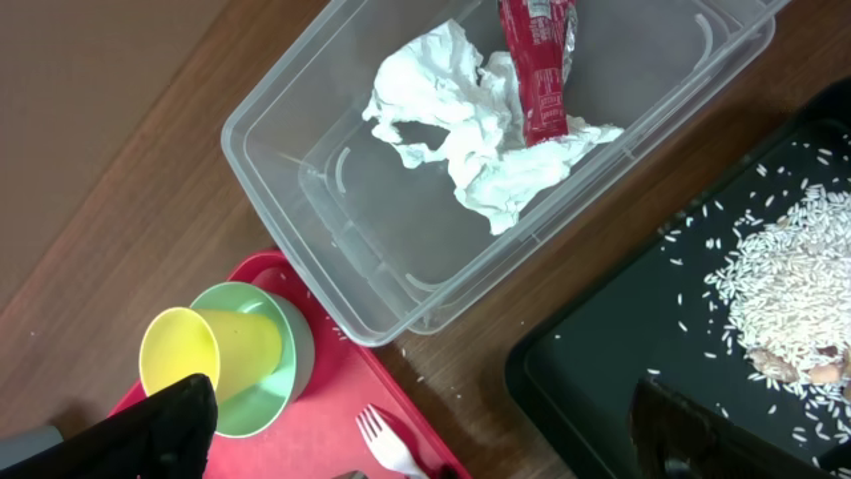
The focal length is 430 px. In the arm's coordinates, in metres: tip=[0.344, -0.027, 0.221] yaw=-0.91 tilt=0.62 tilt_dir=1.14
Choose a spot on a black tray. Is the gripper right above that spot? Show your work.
Black tray: at (577, 365)
Going straight down, the gripper lands at: (523, 321)
Offset right in the picture ≈ 0.036 m
Offset up in the picture ≈ -0.028 m
Picture right, in the arm's axes = (cos(yaw), sin(yaw)) = (cos(-0.91), sin(-0.91)) = (0.614, -0.790)
Picture up, in the arm's axes = (-sin(yaw), cos(yaw)) = (0.790, 0.614)
Move = offset right · picture right + offset up · picture up = 0.036 · (0.614, -0.790) + (-0.028) · (0.790, 0.614) = (0.000, -0.046) m
Target = tip + move = (0.344, -0.027) + (0.000, -0.046) = (0.344, -0.073) m
Distance to move = √(0.000² + (-0.046)²) = 0.046 m
Lined up (within 0.02 m)? 0.046 ≥ 0.02, so no
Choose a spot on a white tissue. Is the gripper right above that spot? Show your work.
White tissue: at (435, 91)
Going straight down, the gripper lands at: (523, 321)
Offset right in the picture ≈ -0.047 m
Offset up in the picture ≈ 0.153 m
Picture right, in the arm's axes = (cos(yaw), sin(yaw)) = (cos(-0.91), sin(-0.91)) = (0.614, -0.790)
Picture up, in the arm's axes = (-sin(yaw), cos(yaw)) = (0.790, 0.614)
Move = offset right · picture right + offset up · picture up = -0.047 · (0.614, -0.790) + 0.153 · (0.790, 0.614) = (0.092, 0.131) m
Target = tip + move = (0.344, -0.027) + (0.092, 0.131) = (0.436, 0.104) m
Distance to move = √(0.092² + 0.131²) = 0.160 m
Lined up (within 0.02 m)? 0.160 ≥ 0.02, so no
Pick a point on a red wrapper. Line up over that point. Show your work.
Red wrapper: at (533, 19)
Going straight down, the gripper lands at: (523, 321)
Offset right in the picture ≈ 0.016 m
Offset up in the picture ≈ 0.209 m
Picture right, in the arm's axes = (cos(yaw), sin(yaw)) = (cos(-0.91), sin(-0.91)) = (0.614, -0.790)
Picture up, in the arm's axes = (-sin(yaw), cos(yaw)) = (0.790, 0.614)
Move = offset right · picture right + offset up · picture up = 0.016 · (0.614, -0.790) + 0.209 · (0.790, 0.614) = (0.175, 0.116) m
Target = tip + move = (0.344, -0.027) + (0.175, 0.116) = (0.519, 0.089) m
Distance to move = √(0.175² + 0.116²) = 0.210 m
Lined up before the move (within 0.02 m)? 0.210 ≥ 0.02, so no
